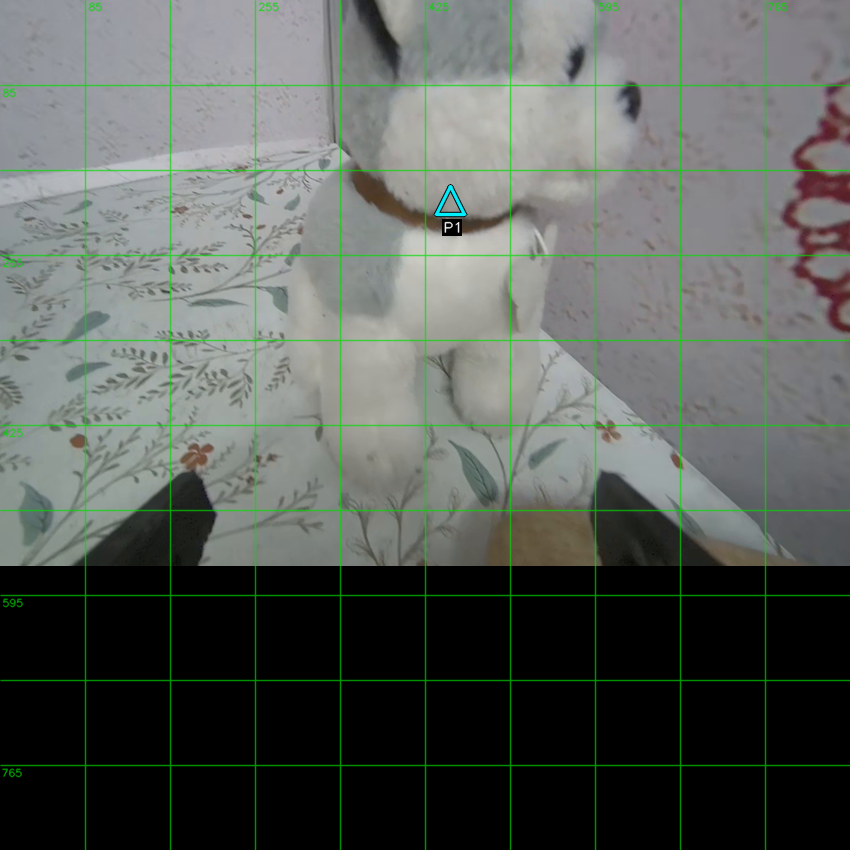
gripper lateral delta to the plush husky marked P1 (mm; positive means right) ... 16
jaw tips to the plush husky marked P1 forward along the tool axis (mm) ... 69
